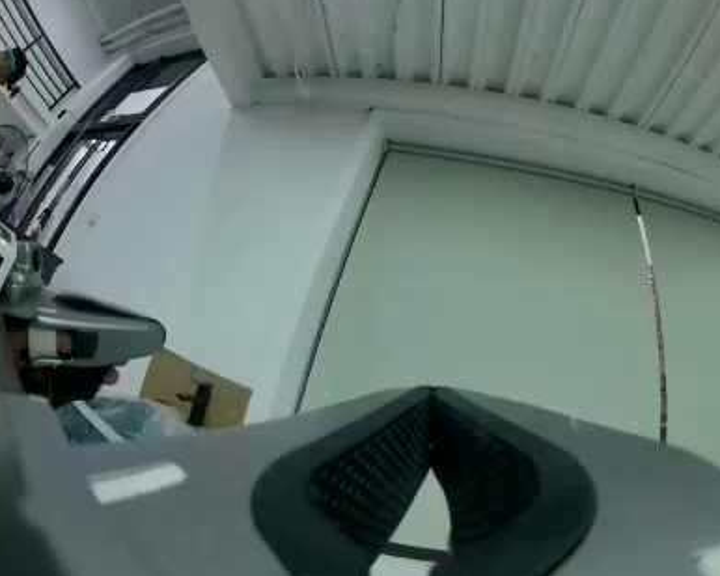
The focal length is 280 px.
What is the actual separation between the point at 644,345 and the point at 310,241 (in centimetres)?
172.3

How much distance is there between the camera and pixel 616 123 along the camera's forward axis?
1091mm

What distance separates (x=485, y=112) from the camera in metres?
1.323

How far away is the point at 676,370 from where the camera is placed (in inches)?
33.17

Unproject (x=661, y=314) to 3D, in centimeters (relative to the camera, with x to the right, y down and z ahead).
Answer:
(153.7, 20.8, 94.9)

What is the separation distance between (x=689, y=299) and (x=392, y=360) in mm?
1705

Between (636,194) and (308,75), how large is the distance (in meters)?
2.437

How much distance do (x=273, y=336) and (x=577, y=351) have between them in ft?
4.398

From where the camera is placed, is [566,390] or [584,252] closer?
[566,390]

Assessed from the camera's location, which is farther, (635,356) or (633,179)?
(633,179)

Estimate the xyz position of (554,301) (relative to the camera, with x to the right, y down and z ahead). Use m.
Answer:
(0.922, 0.089, 1.141)

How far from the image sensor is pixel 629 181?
1179 mm

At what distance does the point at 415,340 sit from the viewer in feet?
4.100

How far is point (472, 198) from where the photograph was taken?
1.431m

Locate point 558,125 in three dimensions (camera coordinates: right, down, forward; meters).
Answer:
(1.121, -0.937, 1.181)

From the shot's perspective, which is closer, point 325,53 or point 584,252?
point 584,252

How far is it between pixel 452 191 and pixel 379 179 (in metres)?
0.445

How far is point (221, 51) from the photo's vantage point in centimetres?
143.8

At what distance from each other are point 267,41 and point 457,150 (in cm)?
152.9

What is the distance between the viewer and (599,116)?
1136 millimetres

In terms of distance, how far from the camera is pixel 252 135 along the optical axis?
1.732m
